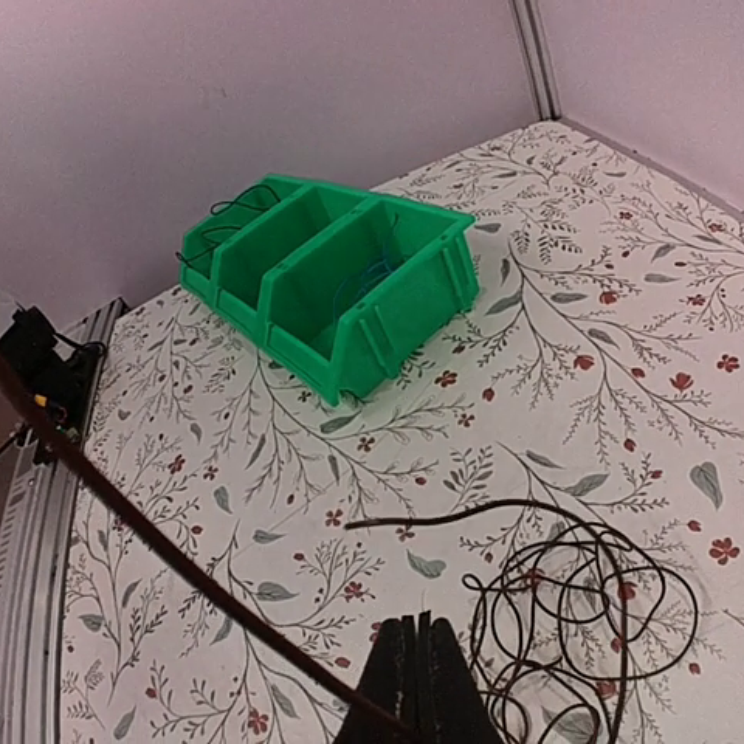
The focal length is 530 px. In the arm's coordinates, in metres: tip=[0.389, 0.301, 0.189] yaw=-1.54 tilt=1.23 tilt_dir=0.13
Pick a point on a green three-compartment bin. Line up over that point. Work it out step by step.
Green three-compartment bin: at (337, 278)
Going straight down, the gripper lands at: (525, 719)
Offset right in the picture ≈ -0.117 m
Offset up in the picture ≈ 0.371 m
Picture right, in the arm's axes = (cos(yaw), sin(yaw)) = (cos(-1.54), sin(-1.54)) = (0.031, -1.000)
Picture up, in the arm's axes = (-sin(yaw), cos(yaw)) = (1.000, 0.031)
Move = offset right × picture right + offset up × picture up = -0.117 × (0.031, -1.000) + 0.371 × (1.000, 0.031) = (0.367, 0.129) m
Target = tip + move = (0.389, 0.301) + (0.367, 0.129) = (0.756, 0.430) m
Distance to move = √(0.367² + 0.129²) = 0.389 m
Lined up before moving (within 0.02 m)? 0.389 ≥ 0.02, so no
